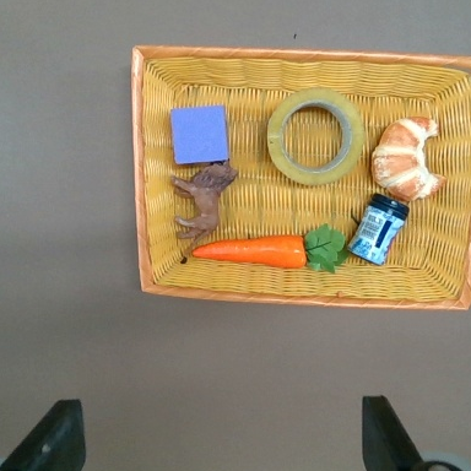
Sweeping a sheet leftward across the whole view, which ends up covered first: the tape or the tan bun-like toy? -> the tan bun-like toy
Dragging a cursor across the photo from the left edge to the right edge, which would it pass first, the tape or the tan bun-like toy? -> the tape
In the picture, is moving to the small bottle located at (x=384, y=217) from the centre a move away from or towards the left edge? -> away from
